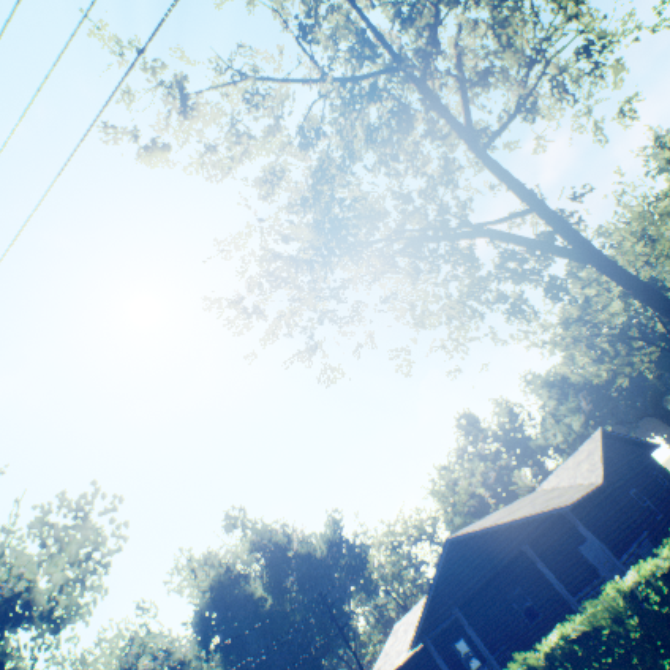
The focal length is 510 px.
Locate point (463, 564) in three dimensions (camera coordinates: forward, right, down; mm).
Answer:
(24432, 5871, 10401)

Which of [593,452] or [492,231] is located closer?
[492,231]

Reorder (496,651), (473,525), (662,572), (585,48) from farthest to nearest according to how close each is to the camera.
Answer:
1. (496,651)
2. (473,525)
3. (585,48)
4. (662,572)

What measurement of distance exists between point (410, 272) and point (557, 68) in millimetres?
9582

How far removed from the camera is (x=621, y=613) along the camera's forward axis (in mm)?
12756

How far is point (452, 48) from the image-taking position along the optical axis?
54.7 ft

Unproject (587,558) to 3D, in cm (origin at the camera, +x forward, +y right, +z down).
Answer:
(2564, 1202, 1051)

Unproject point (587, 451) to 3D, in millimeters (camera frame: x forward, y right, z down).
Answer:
(28928, 13785, 6164)

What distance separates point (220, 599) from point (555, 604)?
208 feet

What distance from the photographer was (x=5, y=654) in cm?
2003

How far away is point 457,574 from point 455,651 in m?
8.77

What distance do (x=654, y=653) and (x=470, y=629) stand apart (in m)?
13.4

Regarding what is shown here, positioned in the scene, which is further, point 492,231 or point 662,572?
point 492,231

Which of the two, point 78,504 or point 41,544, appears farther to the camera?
point 78,504

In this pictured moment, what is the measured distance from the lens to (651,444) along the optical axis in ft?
108

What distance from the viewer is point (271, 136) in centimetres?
1751

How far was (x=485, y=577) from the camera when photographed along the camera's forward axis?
2373cm

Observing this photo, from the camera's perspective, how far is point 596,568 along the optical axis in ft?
83.3

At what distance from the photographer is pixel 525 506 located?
25.3 metres

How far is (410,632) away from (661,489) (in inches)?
687

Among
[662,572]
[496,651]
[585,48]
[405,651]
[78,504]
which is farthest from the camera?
[405,651]

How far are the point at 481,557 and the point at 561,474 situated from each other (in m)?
8.90

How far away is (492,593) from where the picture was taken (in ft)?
94.6
